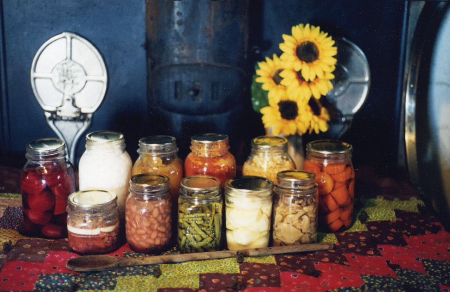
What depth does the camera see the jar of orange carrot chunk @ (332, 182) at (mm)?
Looks like 1213 mm.
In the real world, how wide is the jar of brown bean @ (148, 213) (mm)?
Roughly 75 mm.
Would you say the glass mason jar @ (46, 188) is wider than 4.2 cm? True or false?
true
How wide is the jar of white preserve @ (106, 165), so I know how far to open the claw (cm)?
9.4 cm wide.
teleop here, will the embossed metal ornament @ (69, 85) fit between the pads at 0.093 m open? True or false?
false
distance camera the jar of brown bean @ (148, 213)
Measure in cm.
113.0 cm from the camera.
